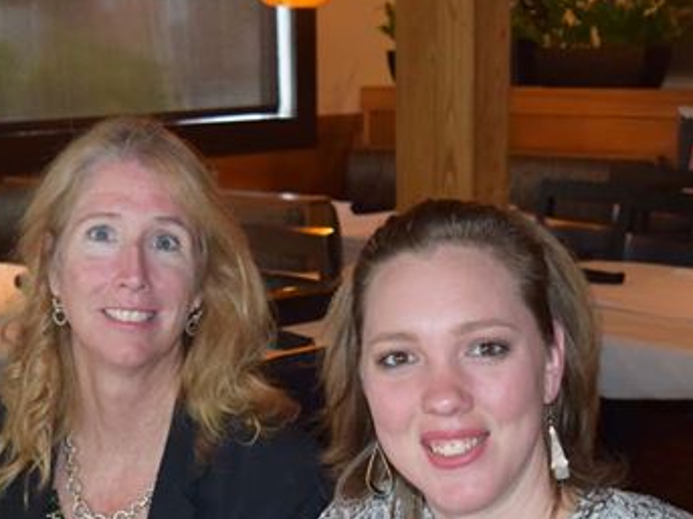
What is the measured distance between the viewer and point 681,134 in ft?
23.2

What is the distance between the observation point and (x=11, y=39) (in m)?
6.90

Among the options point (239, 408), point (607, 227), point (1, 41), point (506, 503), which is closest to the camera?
point (506, 503)

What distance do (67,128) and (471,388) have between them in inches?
229

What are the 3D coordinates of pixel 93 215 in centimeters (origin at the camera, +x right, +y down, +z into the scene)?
(-32, -6, 205)

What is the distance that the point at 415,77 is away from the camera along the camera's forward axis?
4.48m

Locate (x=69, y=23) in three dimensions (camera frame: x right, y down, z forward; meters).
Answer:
(-1.20, -1.02, 7.13)

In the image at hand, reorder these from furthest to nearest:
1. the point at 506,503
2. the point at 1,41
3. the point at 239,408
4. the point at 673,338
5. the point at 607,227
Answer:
the point at 1,41
the point at 607,227
the point at 673,338
the point at 239,408
the point at 506,503

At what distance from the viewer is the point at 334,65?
8324mm

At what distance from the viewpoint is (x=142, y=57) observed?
745 cm

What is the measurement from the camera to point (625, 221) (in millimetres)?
5361

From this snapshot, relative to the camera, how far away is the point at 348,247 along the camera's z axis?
6192 millimetres

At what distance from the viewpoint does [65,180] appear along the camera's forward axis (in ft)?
6.85

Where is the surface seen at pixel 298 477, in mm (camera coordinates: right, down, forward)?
(-57, 254, 1909)

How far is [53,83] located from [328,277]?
108 inches

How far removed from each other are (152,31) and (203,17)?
328mm

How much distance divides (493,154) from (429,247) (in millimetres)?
2878

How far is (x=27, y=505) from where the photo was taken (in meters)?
2.01

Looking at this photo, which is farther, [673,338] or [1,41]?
[1,41]

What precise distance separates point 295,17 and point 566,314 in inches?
256

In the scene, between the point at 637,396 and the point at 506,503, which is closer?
the point at 506,503

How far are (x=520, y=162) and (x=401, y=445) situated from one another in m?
5.80

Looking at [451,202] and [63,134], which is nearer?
[451,202]
